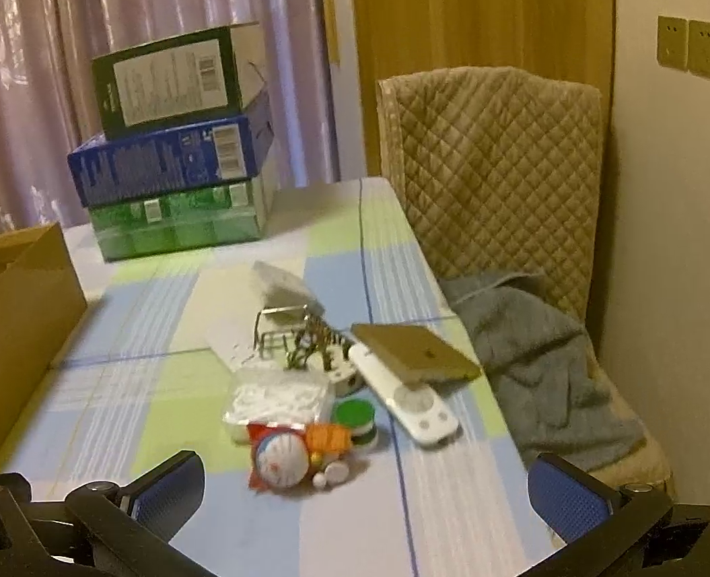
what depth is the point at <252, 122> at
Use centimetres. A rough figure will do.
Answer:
67 cm.
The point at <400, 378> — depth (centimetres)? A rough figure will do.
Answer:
41 cm.
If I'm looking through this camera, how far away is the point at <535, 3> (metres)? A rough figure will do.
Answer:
0.77 m.
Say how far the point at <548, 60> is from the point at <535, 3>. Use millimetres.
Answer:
113 mm.
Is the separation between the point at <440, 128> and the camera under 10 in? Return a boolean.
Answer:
False
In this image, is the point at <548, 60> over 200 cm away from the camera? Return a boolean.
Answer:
False
